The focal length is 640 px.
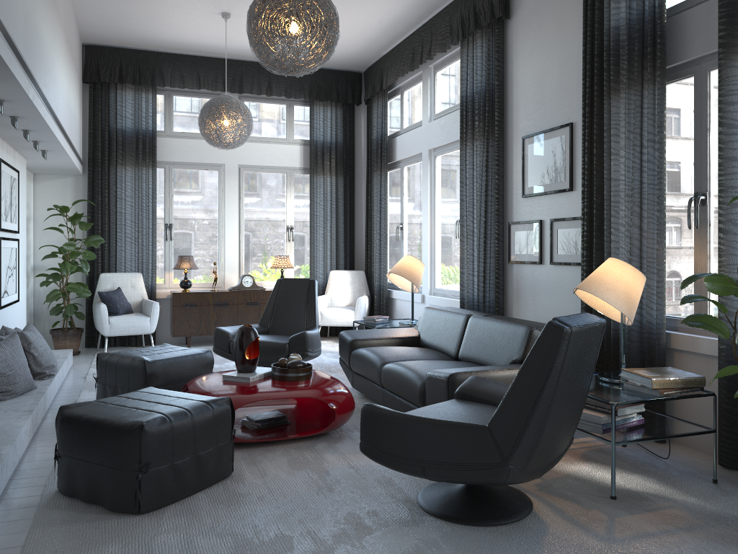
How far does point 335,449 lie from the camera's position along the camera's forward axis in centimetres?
336

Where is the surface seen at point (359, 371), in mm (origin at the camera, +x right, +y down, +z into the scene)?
(-64, 845, 4507)

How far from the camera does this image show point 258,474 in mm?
3010

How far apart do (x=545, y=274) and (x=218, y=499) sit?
2858 mm

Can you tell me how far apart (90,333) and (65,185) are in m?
1.63

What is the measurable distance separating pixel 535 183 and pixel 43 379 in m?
3.79

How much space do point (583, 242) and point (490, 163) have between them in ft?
4.32

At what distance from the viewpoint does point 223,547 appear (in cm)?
227

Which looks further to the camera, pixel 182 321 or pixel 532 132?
pixel 182 321

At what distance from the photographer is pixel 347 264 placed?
7.92 meters

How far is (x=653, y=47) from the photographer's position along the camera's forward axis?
3.55 meters

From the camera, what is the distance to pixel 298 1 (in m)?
3.27

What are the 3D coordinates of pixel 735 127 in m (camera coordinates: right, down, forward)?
(1.76, -0.59, 3.06)

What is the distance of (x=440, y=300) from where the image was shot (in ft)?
20.2

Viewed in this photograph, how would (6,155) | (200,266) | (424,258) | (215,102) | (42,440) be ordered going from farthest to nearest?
(200,266) → (424,258) → (215,102) → (6,155) → (42,440)

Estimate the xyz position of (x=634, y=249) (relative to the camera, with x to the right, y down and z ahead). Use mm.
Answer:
(1504, -12, 3618)

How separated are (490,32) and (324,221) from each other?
11.0 ft

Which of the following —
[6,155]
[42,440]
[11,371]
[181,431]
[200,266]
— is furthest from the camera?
[200,266]

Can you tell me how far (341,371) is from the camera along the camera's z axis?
220 inches

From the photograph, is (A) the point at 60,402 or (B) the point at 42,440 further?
(A) the point at 60,402

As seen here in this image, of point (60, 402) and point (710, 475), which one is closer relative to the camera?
point (710, 475)

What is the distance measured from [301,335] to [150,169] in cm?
341

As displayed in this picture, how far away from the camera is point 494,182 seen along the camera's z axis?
204 inches
